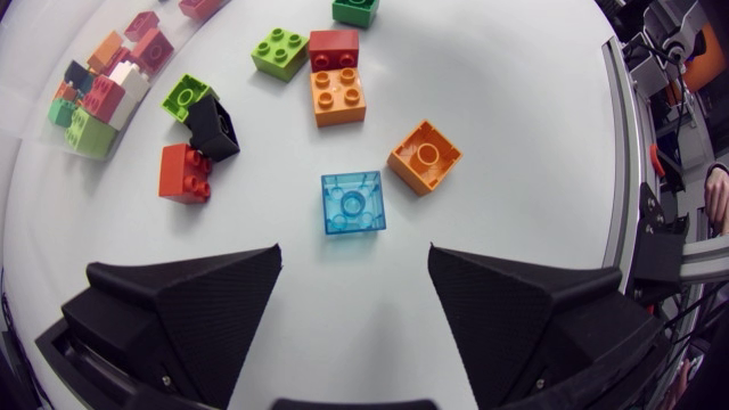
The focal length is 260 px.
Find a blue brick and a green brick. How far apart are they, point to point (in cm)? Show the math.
Blue brick: pixel (350, 189), depth ≈ 13.9 cm
Green brick: pixel (279, 55), depth ≈ 15.7 cm
Difference in the image plane ≈ 10.5 cm
Depth difference = 15.7 - 13.9 = 1.8 cm
Total distance = √(difference in the image plane² + depth difference²) = √(10.5² + 1.8²) = 10.7 cm
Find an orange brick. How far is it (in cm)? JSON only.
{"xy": [340, 106], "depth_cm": 14.9}
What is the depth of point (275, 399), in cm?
12.6
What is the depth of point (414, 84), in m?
0.176
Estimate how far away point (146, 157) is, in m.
0.156
